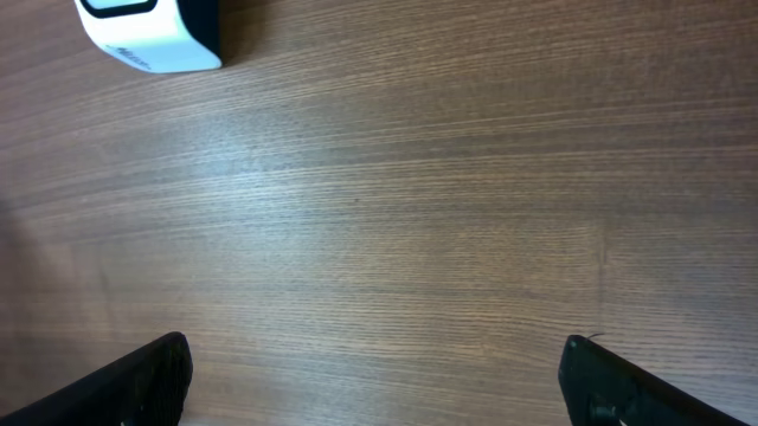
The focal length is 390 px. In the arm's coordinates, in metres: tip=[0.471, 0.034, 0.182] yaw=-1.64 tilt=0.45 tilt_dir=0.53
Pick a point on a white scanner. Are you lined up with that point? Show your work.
White scanner: pixel (156, 33)
Where the gripper would land: (445, 244)
Error right in the image ≈ -0.202 m
Error up in the image ≈ 0.151 m
Image right, in the arm's axes = (cos(yaw), sin(yaw)) = (cos(-1.64), sin(-1.64)) = (-0.069, -0.998)
Image up, in the arm's axes = (-sin(yaw), cos(yaw)) = (0.998, -0.069)
Move = error right · image right + error up · image up = -0.202 · (-0.069, -0.998) + 0.151 · (0.998, -0.069) = (0.165, 0.191) m
New position = tip + move = (0.471, 0.034) + (0.165, 0.191) = (0.636, 0.225) m
Length of the move = √(0.165² + 0.191²) = 0.252 m
Lined up (within 0.02 m)? 0.252 ≥ 0.02, so no
